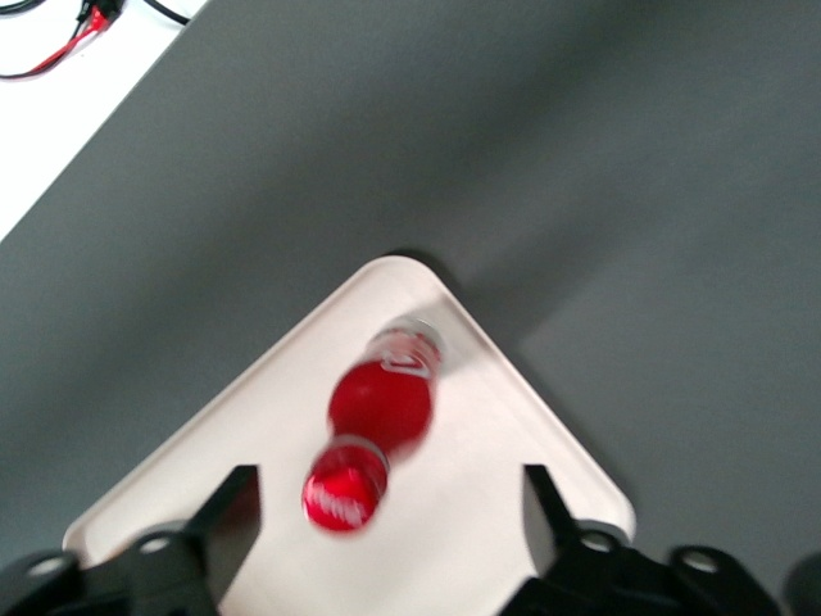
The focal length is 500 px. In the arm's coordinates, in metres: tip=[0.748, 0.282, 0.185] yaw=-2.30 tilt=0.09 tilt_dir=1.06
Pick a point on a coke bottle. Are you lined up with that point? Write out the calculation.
Coke bottle: pixel (376, 424)
Going straight down, the gripper lands at: (407, 408)
Error right in the image ~ -0.011 m
Error up in the image ~ -0.002 m
Image right, in the arm's axes = (cos(yaw), sin(yaw)) = (cos(-2.30), sin(-2.30)) = (-0.666, -0.746)
Image up, in the arm's axes = (-sin(yaw), cos(yaw)) = (0.746, -0.666)
Move = error right * image right + error up * image up = -0.011 * (-0.666, -0.746) + (-0.002) * (0.746, -0.666) = (0.006, 0.010) m
Goal = tip + move = (0.748, 0.282) + (0.006, 0.010) = (0.754, 0.292) m
Length of the move = sqrt(0.006**2 + 0.010**2) = 0.012 m
Lined up (within 0.02 m)? 0.012 < 0.02, so yes
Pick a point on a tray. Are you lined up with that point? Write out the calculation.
Tray: pixel (565, 443)
Going straight down, the gripper lands at: (407, 408)
Error right in the image ~ 0.095 m
Error up in the image ~ -0.071 m
Image right, in the arm's axes = (cos(yaw), sin(yaw)) = (cos(-2.30), sin(-2.30)) = (-0.666, -0.746)
Image up, in the arm's axes = (-sin(yaw), cos(yaw)) = (0.746, -0.666)
Move = error right * image right + error up * image up = 0.095 * (-0.666, -0.746) + (-0.071) * (0.746, -0.666) = (-0.116, -0.024) m
Goal = tip + move = (0.748, 0.282) + (-0.116, -0.024) = (0.632, 0.258) m
Length of the move = sqrt((-0.116)**2 + (-0.024)**2) = 0.118 m
Lined up (within 0.02 m)? 0.118 >= 0.02, so no
